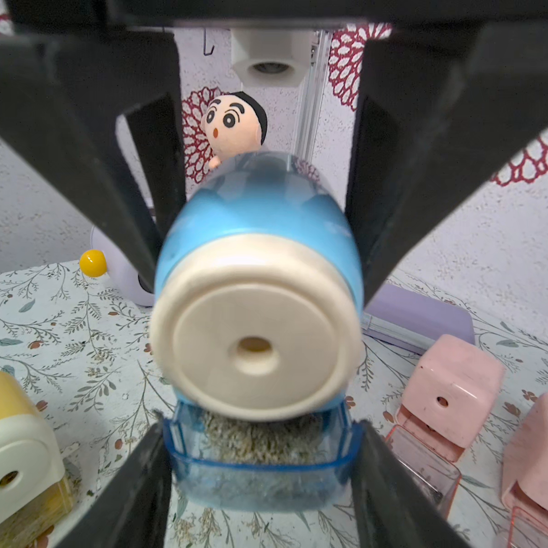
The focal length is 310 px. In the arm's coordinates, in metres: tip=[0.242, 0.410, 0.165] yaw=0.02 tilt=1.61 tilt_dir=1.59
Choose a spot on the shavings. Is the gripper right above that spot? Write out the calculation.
Shavings: at (253, 437)
Going straight down, the gripper lands at: (263, 443)
Error right in the image ≈ -0.003 m
Error up in the image ≈ -0.008 m
Image right, in the arm's axes = (cos(yaw), sin(yaw)) = (cos(0.02), sin(0.02)) = (1.000, 0.020)
Image up, in the arm's axes = (-sin(yaw), cos(yaw)) = (-0.020, 1.000)
Move = error right * image right + error up * image up = -0.003 * (1.000, 0.020) + (-0.008) * (-0.020, 1.000) = (-0.003, -0.008) m
Goal = tip + move = (0.242, 0.410) + (-0.003, -0.008) = (0.239, 0.402) m
Length of the move = sqrt((-0.003)^2 + (-0.008)^2) = 0.009 m
Lined up (within 0.02 m)? 0.009 < 0.02, so yes
